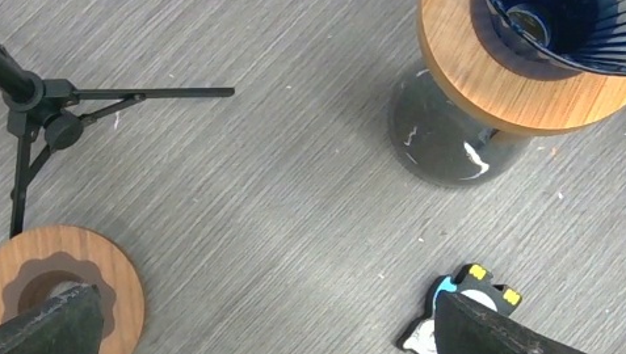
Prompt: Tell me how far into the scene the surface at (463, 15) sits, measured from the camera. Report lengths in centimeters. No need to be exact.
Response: 24

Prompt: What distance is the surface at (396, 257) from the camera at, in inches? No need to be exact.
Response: 14

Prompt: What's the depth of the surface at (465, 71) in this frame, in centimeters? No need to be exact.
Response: 24

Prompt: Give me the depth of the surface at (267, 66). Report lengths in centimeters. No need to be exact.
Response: 38

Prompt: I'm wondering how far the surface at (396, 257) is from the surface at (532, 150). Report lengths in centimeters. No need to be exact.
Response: 11

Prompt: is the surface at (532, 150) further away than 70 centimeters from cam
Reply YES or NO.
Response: NO

